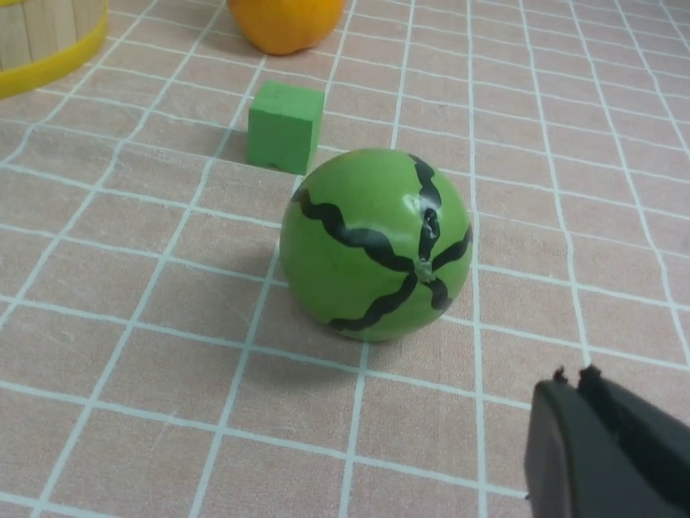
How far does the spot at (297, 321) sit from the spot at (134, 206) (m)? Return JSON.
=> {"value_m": 0.107}
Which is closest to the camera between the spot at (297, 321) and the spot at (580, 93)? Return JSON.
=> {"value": "spot at (297, 321)"}
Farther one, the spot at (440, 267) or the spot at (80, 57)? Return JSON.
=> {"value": "spot at (80, 57)"}
